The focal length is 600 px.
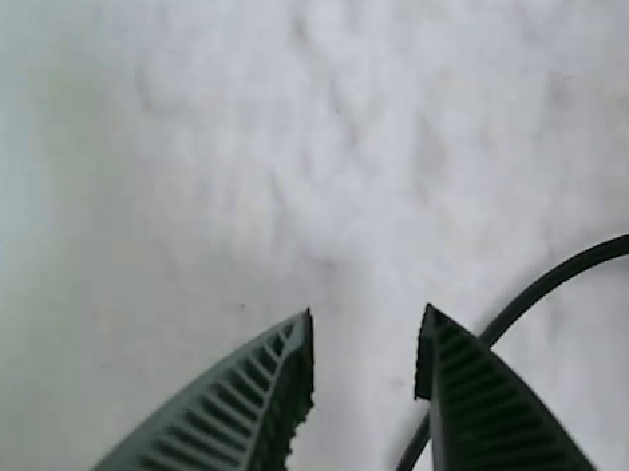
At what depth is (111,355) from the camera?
0.181 m

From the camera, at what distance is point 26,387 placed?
0.188 meters

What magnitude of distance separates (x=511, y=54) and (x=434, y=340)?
0.083 metres

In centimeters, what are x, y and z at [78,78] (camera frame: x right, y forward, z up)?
(-7.3, 19.0, 4.9)

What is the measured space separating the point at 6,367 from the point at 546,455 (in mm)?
163

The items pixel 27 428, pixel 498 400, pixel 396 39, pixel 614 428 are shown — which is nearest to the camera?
pixel 498 400

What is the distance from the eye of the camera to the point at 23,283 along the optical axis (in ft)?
0.626

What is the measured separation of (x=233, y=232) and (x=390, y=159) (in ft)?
0.161

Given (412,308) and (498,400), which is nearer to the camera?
(498,400)

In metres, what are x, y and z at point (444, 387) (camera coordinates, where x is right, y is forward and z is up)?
(0.023, 0.108, -0.027)

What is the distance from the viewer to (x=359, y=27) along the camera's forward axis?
168mm

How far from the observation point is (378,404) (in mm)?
160

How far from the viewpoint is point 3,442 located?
0.189m

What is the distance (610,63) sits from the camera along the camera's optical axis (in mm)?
149

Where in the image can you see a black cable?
(617, 248)

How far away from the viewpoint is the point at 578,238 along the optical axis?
0.149 metres

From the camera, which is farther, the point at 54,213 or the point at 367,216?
the point at 54,213

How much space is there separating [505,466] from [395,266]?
7.5 cm
